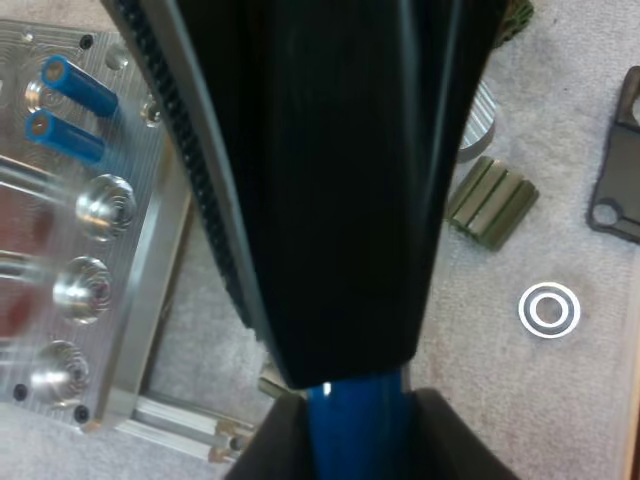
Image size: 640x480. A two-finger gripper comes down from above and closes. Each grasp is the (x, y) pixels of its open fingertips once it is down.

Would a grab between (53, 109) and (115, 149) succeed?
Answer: No

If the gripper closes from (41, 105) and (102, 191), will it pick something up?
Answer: Yes

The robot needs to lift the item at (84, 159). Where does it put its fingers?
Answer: [[58, 169], [95, 116]]

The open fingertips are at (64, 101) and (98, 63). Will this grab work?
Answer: Yes

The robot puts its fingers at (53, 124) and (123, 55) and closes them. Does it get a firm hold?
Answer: No

